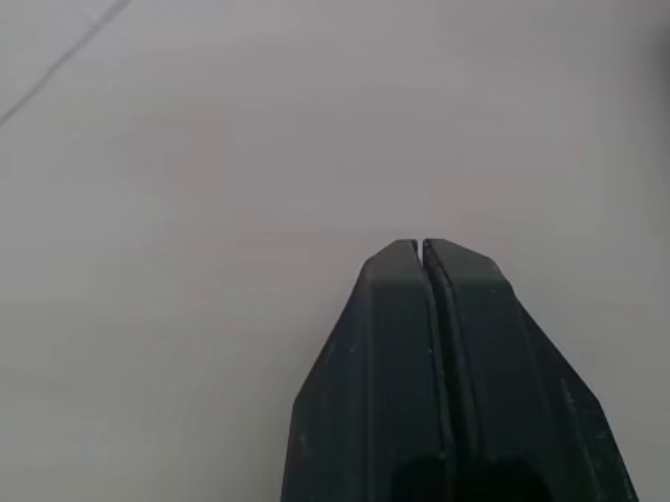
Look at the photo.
Estimate how far from the lens the point at (387,385) is.
A: 4.4 cm
B: 13.3 cm
C: 9.2 cm
D: 6.4 cm
D: 6.4 cm
Of the point at (643,91) and the point at (565,374), which has the smaller depth?
A: the point at (565,374)
B: the point at (643,91)
A: the point at (565,374)
Quick check: how far is the point at (592,405) from the point at (436,262)?
A: 2.5 cm
B: 4.2 cm
A: 2.5 cm
How far would I have to move to get from the point at (387,385) to the point at (565,374) in a straight line?
A: 0.4 cm
B: 1.8 cm
C: 0.8 cm
B: 1.8 cm
what is distance of the point at (436,262) to the camera
A: 7.9 cm
B: 13.1 cm
A: 7.9 cm
